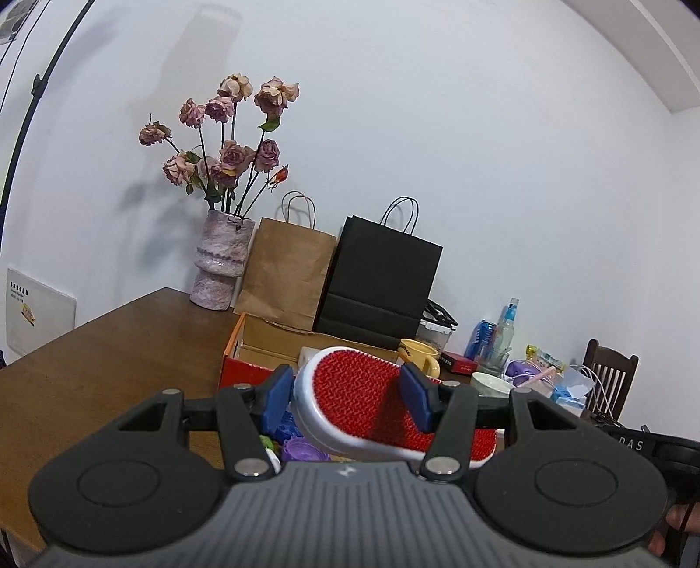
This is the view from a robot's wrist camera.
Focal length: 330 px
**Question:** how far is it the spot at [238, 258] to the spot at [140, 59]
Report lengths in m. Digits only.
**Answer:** 0.795

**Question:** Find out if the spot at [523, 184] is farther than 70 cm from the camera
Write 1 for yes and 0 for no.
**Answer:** 1

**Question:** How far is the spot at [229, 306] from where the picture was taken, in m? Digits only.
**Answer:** 0.813

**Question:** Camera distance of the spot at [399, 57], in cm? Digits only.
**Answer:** 81.4

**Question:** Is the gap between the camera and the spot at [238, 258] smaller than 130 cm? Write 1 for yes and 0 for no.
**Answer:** 1

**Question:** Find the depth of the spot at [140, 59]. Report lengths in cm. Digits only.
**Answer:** 69.3

